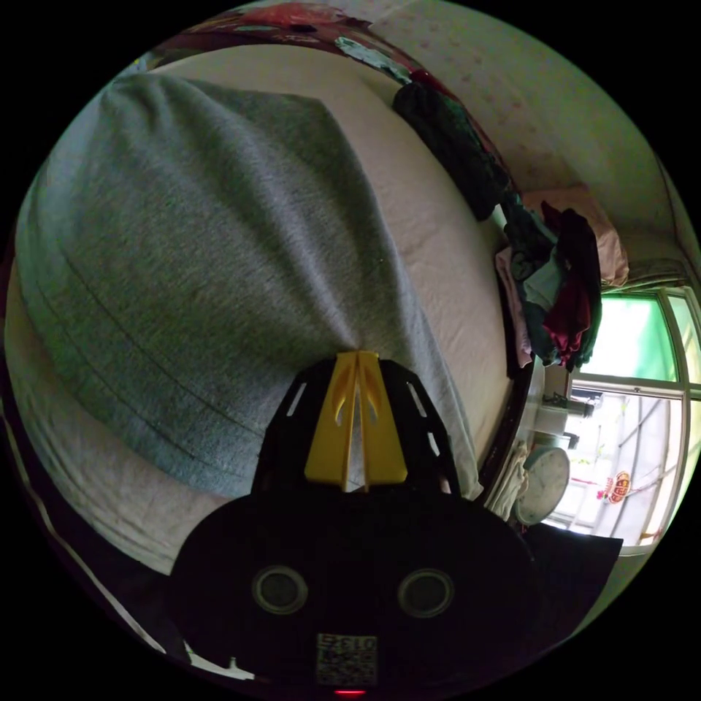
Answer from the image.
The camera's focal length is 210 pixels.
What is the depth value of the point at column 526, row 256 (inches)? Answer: I'd estimate 18.2 inches.
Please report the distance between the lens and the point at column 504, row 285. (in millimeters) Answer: 523 millimeters from the camera.
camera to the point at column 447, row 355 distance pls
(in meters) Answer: Somewhere near 0.376 meters.
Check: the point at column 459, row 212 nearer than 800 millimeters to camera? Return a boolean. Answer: True
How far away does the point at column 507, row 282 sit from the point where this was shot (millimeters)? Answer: Roughly 511 millimeters from the viewpoint.
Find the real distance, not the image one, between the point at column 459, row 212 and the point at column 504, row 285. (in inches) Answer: 11.3 inches or so.
